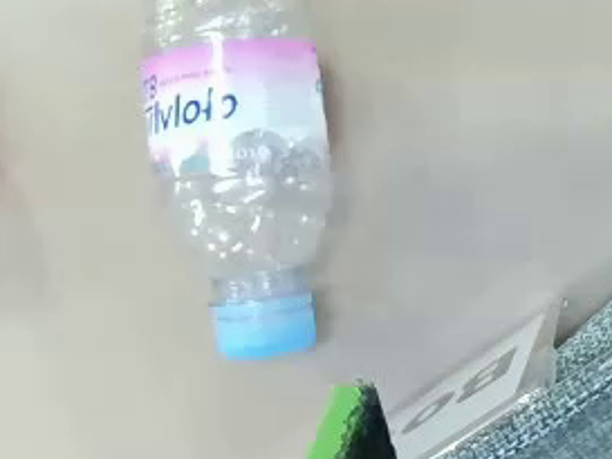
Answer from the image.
[INFO] depth order point (267, 377) vs point (43, 325) - farther: point (43, 325)
[INFO] camera depth of point (498, 117) (inches): 9.6
[INFO] point (557, 222) camera range (inches): 9.3
